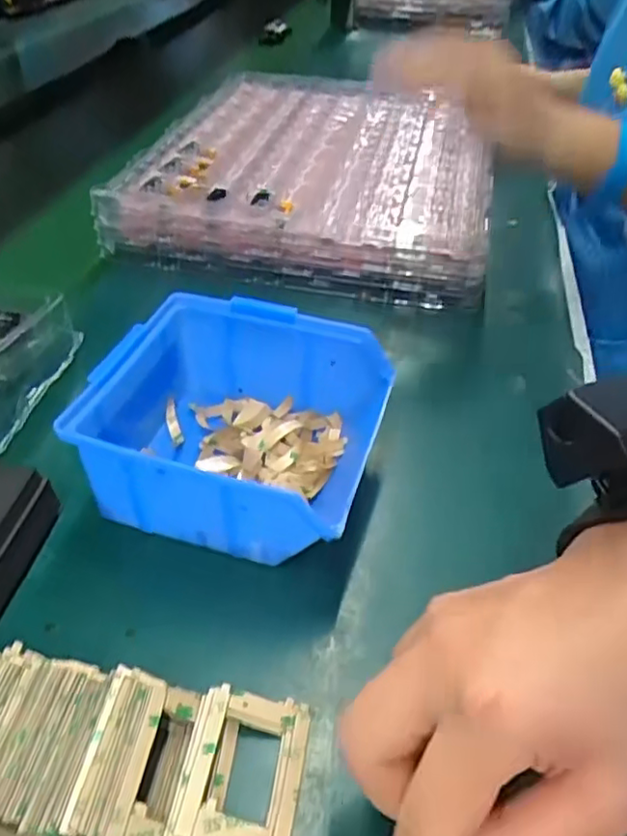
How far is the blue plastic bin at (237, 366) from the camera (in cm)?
32.6
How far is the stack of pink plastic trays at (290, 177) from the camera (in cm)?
58.9
